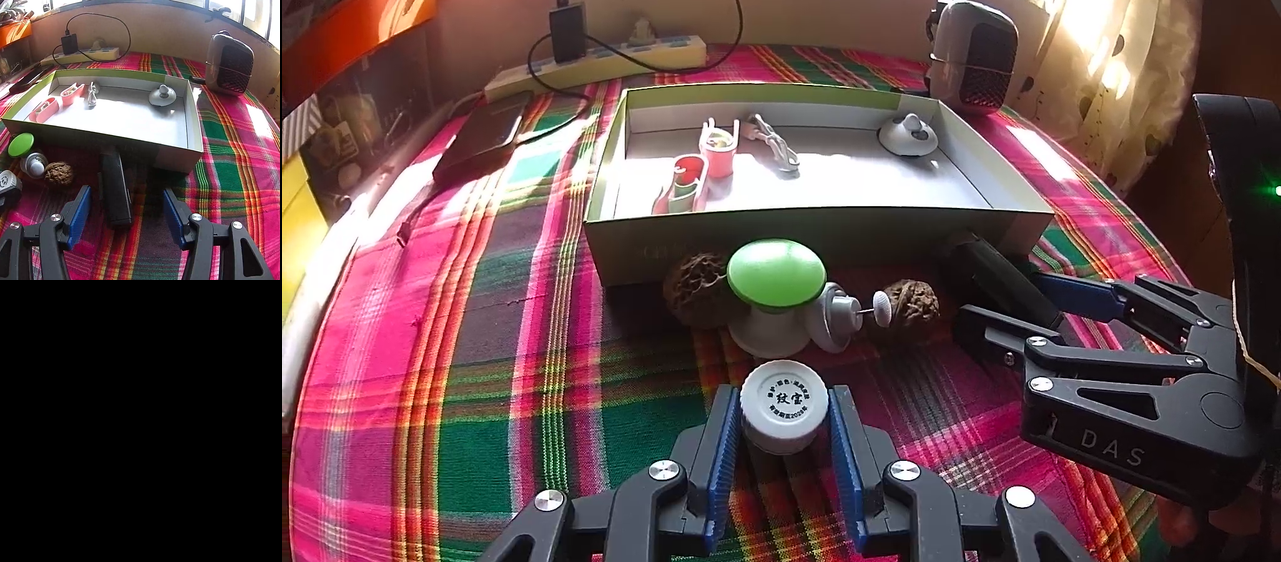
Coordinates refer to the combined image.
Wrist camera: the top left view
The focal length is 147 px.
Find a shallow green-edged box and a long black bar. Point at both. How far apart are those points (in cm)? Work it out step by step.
Shallow green-edged box: pixel (102, 136), depth ~ 12.2 cm
Long black bar: pixel (116, 190), depth ~ 10.0 cm
Offset in the image plane ~ 4.2 cm
Depth offset = 12.2 - 10.0 = 2.2 cm
Distance = sqrt(offset in the image plane**2 + depth offset**2) = sqrt(4.2**2 + 2.2**2) = 4.7 cm
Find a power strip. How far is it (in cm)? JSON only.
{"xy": [80, 55], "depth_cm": 34.9}
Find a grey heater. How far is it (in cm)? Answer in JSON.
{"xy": [230, 66], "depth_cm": 19.4}
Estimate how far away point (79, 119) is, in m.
0.188
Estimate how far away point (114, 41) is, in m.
0.406
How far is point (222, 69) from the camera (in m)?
0.204
